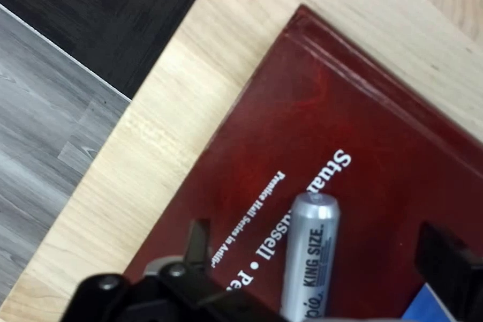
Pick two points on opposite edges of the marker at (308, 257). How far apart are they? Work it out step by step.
Real span ~ 2.0 cm
Edge pixels: (286, 255), (333, 260)
Span in the image = sqrt((333 - 286)**2 + (260 - 255)**2) = 47 px
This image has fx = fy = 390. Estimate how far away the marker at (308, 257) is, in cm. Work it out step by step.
Depth = focal length * real span / span in the image = 390 * 2.0 / 47 = 16.6 cm
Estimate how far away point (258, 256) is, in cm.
19.0
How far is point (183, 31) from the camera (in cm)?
19.3
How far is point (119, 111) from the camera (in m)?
1.080
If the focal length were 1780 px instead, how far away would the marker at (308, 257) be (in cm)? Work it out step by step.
Depth = focal length * real span / span in the image = 1780 * 2.0 / 47 = 75.7 cm
